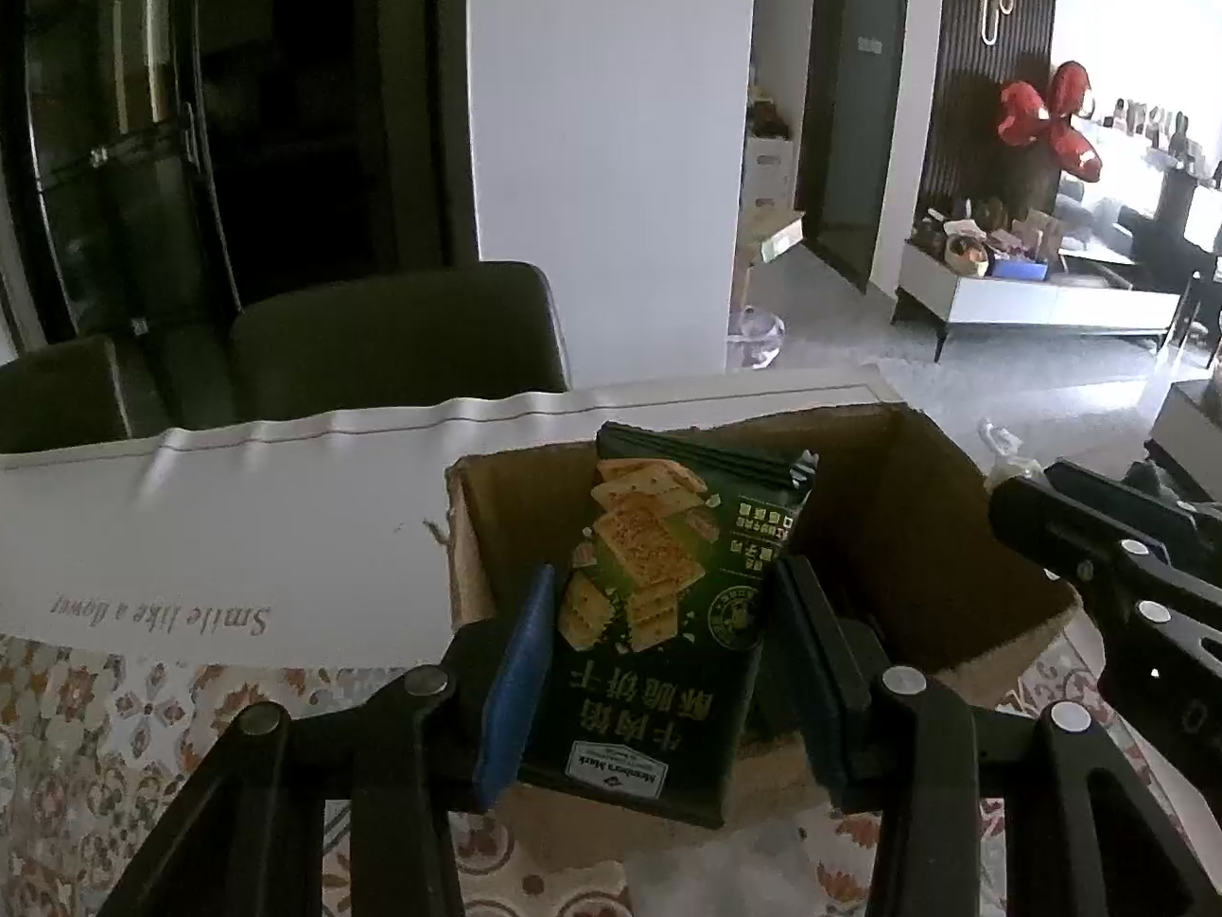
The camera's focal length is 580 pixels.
Does the green snack packet measure wider than 24 mm across? Return a boolean. true
From the camera's point of view, is the cardboard box seen at (893, 531) or the green snack packet farther away? the cardboard box
